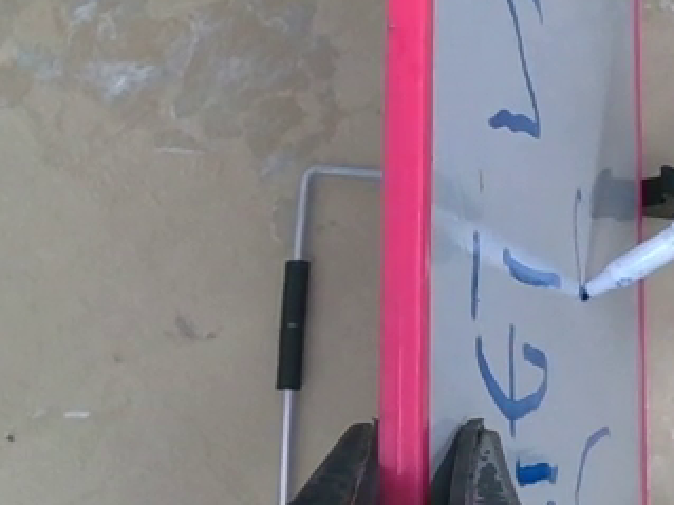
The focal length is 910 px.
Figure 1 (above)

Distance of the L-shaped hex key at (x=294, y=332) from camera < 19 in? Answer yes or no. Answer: Yes.
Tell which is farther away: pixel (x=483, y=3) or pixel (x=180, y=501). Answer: Pixel (x=180, y=501).
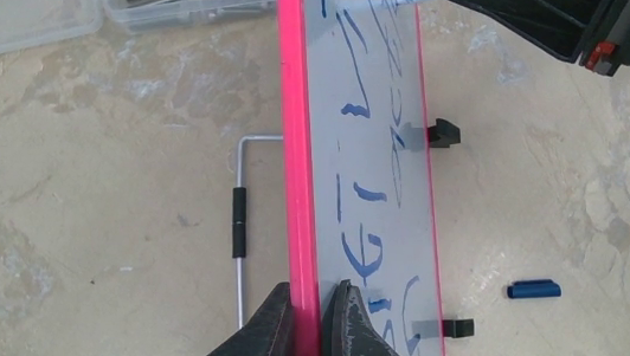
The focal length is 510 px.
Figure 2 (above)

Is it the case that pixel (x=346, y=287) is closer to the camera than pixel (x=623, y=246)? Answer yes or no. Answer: Yes.
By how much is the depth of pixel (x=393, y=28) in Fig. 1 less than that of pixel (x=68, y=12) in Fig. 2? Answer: 10.8 in.
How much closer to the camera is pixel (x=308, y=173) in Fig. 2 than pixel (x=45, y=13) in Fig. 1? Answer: 10.6 in.
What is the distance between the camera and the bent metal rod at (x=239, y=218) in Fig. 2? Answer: 15.3 in.
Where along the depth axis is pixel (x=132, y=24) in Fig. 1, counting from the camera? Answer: 15.7 in.
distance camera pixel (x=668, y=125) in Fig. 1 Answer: 16.2 in.
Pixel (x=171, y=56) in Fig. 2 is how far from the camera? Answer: 16.2 in.
